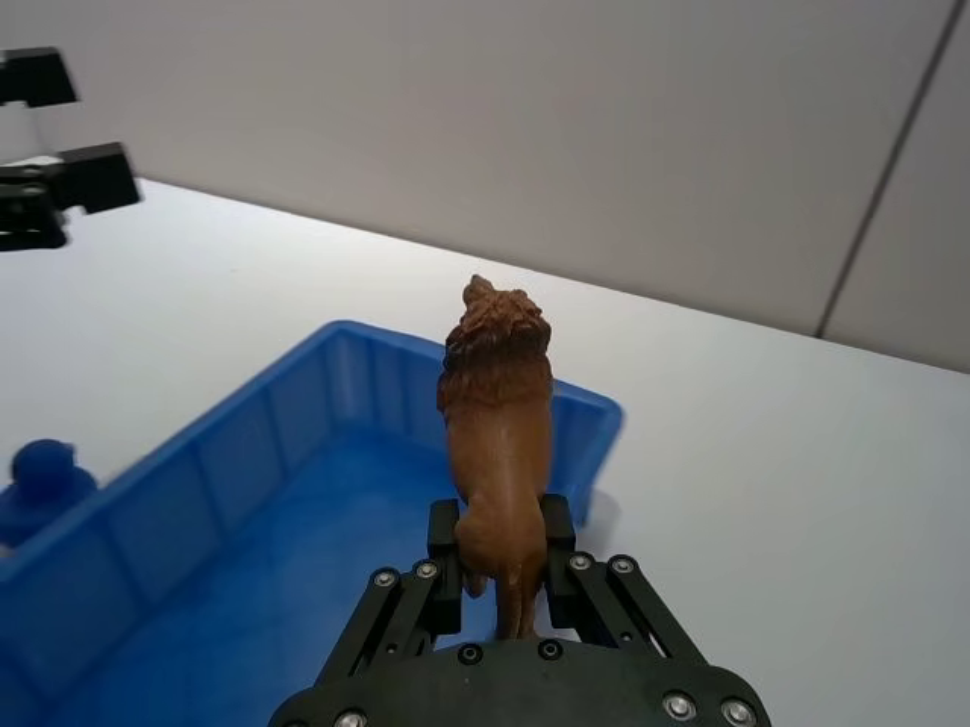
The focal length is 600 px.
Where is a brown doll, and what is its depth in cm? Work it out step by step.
Position in the image: (496, 394)
Opposite edges: (494, 288), (494, 579)
Span in the image = 579 - 288 = 291 px
Actual span ≈ 7.9 cm
Depth = focal length * actual span / span in the image = 600 * 7.9 / 291 = 16.3 cm
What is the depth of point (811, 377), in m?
0.45
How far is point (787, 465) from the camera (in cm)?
37.2
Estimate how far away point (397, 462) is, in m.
0.35
